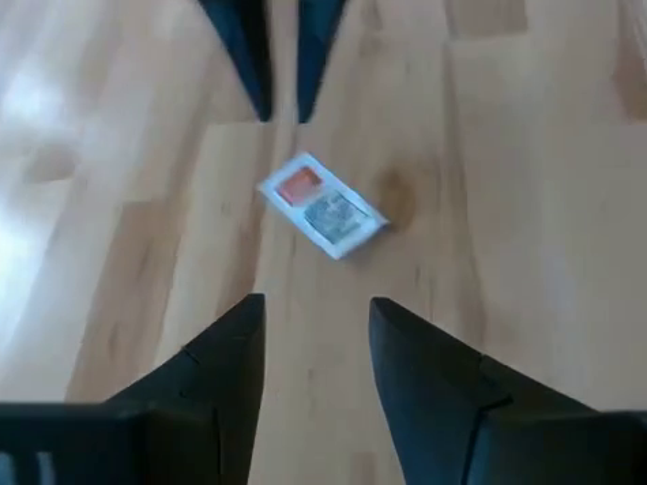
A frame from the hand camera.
Along the gripper's forward direction, how far do the fingertips have left to the white packet? Roughly is fine. Tell me briefly.
Something like 11 cm.
